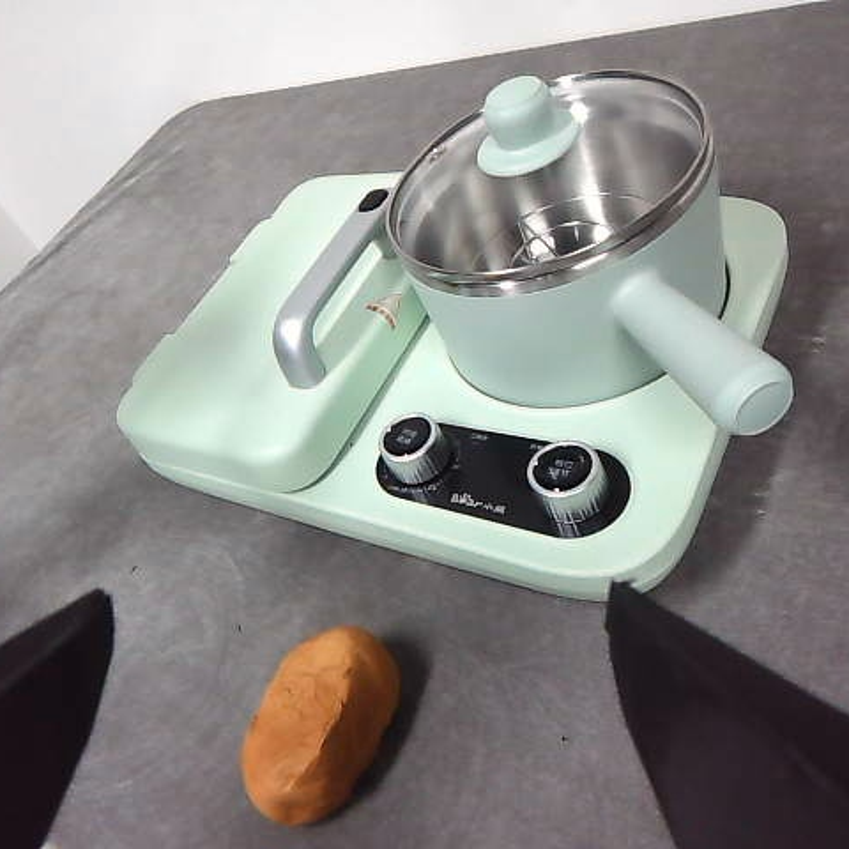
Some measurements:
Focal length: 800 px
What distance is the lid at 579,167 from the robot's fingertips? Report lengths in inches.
13.4 in
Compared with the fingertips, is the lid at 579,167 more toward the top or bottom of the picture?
top
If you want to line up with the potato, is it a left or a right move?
left
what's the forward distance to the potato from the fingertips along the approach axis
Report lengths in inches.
7.6 in
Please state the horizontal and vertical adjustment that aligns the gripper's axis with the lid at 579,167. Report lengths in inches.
4.4 in right; 1.8 in up
